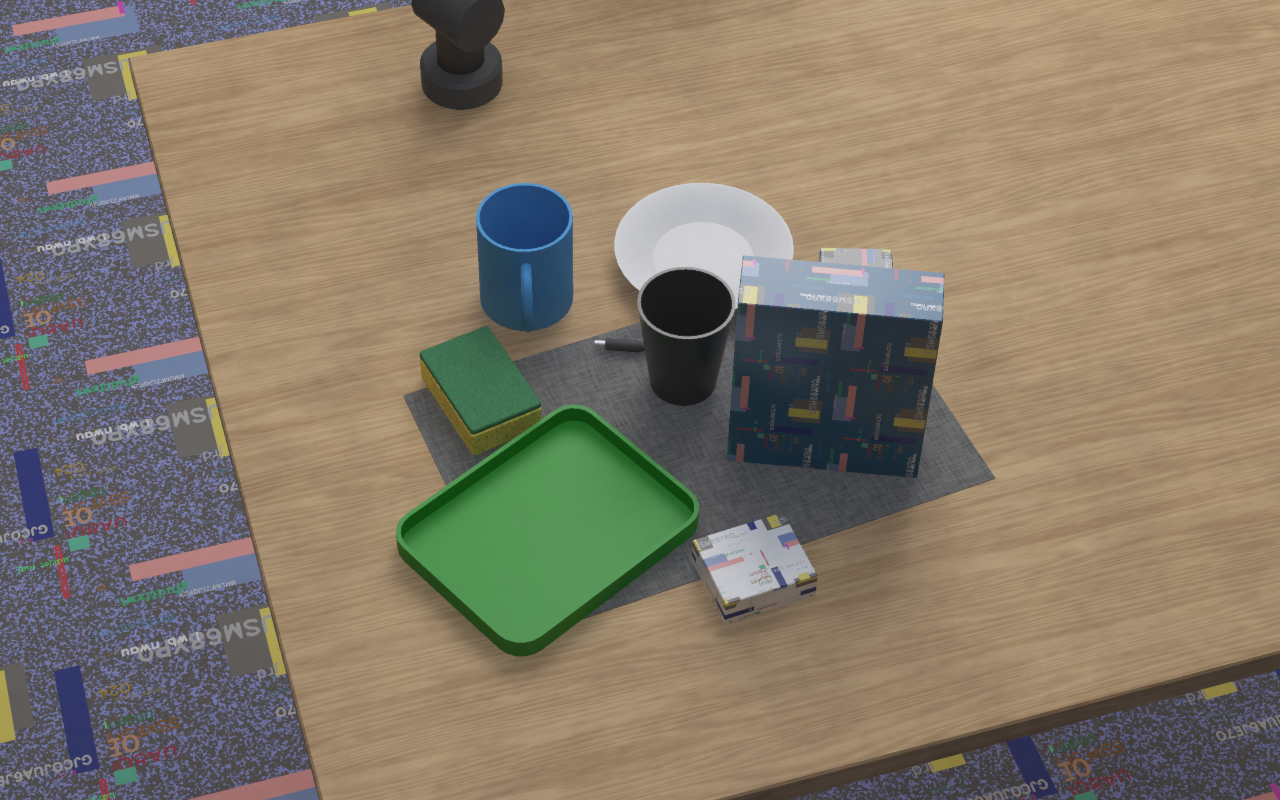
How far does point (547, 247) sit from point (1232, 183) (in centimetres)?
70.6

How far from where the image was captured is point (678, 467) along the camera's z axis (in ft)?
6.988

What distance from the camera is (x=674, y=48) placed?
8.177 feet

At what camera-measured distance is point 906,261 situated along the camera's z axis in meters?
2.300

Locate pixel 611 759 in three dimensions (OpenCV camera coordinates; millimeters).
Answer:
(-23, 289, 1935)

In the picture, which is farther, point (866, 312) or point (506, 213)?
point (506, 213)

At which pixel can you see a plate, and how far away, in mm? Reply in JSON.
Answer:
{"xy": [699, 232], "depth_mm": 2313}

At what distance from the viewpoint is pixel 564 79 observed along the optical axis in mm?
2459

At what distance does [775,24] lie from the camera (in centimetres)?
251.9

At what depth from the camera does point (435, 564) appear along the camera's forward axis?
2.053m

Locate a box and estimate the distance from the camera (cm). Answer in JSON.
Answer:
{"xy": [754, 568], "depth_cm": 202.3}

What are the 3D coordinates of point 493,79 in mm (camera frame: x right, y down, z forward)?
(-147, -321, 2413)

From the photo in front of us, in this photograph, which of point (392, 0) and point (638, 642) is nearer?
point (638, 642)

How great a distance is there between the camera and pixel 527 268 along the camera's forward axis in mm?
2158

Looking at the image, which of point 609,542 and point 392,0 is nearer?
point 609,542

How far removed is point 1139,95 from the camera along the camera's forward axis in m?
2.457

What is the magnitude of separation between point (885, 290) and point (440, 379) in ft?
1.369

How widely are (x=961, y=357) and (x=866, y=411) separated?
0.635 ft

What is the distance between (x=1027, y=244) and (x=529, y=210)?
48.3cm
